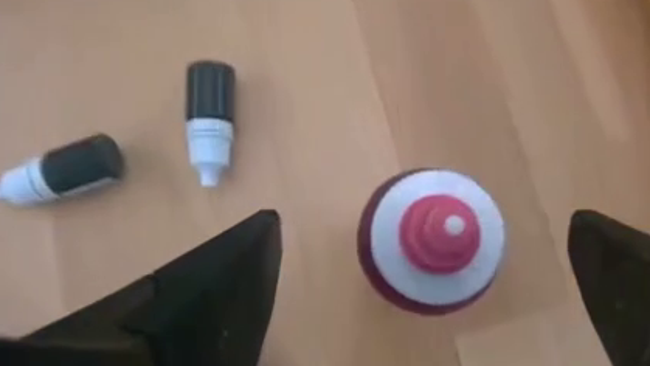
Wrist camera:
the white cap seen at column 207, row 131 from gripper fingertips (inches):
4.3
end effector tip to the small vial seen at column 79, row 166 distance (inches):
5.7
